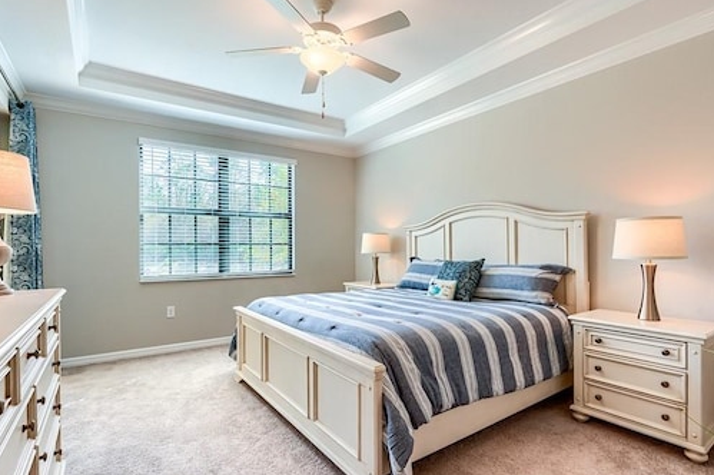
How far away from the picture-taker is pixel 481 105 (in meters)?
3.82

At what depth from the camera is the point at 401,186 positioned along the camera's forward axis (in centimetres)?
488

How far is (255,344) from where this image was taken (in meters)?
2.95

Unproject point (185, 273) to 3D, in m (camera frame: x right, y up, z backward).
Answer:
(-1.97, -0.42, -4.41)

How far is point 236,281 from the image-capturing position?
4.72 meters

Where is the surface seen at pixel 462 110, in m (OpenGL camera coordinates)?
(1.09, 1.30, -4.00)

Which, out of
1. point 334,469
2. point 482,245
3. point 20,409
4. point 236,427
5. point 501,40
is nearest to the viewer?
point 20,409

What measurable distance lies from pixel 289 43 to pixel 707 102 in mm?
2856

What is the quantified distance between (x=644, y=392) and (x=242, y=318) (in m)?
2.78

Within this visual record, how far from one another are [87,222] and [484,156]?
401cm

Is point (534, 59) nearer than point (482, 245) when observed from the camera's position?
Yes

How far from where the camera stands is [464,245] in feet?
12.9

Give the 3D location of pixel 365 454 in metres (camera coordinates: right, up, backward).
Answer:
(0.04, -0.98, -1.73)

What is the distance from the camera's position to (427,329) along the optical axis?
206 centimetres

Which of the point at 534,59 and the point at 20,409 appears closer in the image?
the point at 20,409

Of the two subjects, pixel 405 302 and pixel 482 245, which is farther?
pixel 482 245

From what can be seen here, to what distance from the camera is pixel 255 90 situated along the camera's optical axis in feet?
12.8

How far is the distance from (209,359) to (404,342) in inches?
108

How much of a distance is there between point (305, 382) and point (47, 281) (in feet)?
9.95

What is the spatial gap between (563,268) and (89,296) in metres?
4.39

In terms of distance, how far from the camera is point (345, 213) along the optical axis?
222 inches

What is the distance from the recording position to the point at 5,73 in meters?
2.97

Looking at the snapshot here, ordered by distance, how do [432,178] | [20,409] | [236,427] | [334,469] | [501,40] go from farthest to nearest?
[432,178] → [501,40] → [236,427] → [334,469] → [20,409]
